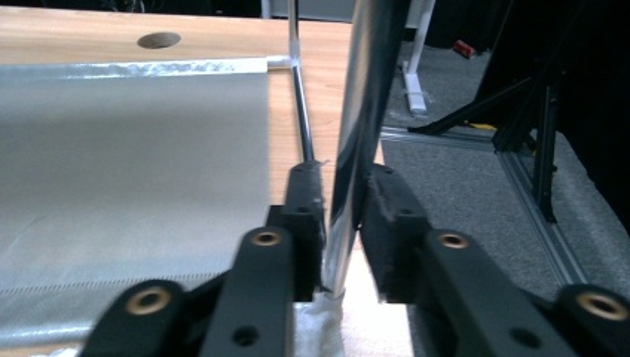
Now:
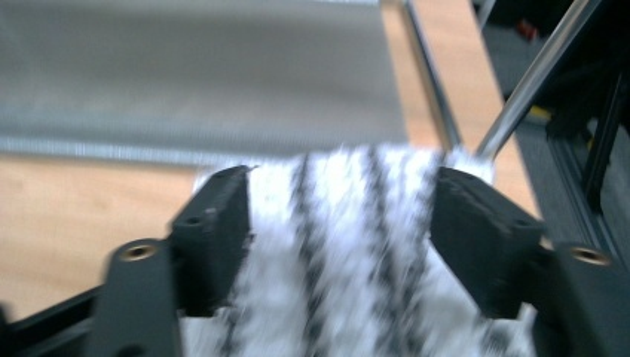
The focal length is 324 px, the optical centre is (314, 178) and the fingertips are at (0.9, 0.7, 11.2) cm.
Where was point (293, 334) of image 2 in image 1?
out of view
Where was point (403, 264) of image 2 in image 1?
out of view
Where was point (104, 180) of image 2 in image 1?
out of view
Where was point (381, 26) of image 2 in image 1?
[265, 100]
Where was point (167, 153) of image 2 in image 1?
out of view
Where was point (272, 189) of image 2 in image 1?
out of view
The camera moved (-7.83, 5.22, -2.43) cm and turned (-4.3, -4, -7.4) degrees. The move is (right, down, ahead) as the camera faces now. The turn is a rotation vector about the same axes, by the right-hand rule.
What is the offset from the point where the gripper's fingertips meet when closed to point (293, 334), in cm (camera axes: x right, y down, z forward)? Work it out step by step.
Same point in image 1: out of view, so can't triangulate
Depth ≈ 12.9 cm
Right of the camera = (x - centre x) · depth / focal length = (293 - 314) · 12.9 / 324 = -0.8 cm
Down from the camera = (y - centre y) · depth / focal length = (334 - 178) · 12.9 / 324 = 6.2 cm
From the fingertips = (right, down, depth) - fingertips = (-0.8, 6.2, 12.9) - (0.9, 0.7, 11.2) = (-1.7, 5.5, 1.7) cm
Between the fingers? no
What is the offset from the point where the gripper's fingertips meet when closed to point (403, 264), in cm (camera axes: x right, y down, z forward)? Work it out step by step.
Same point in image 1: out of view, so can't triangulate
Depth ≈ 14.3 cm
Right of the camera = (x - centre x) · depth / focal length = (403 - 314) · 14.3 / 324 = 3.9 cm
Down from the camera = (y - centre y) · depth / focal length = (264 - 178) · 14.3 / 324 = 3.8 cm
From the fingertips = (right, down, depth) - fingertips = (3.9, 3.8, 14.3) - (0.9, 0.7, 11.2) = (3.0, 3.1, 3.1) cm
Between the fingers? no
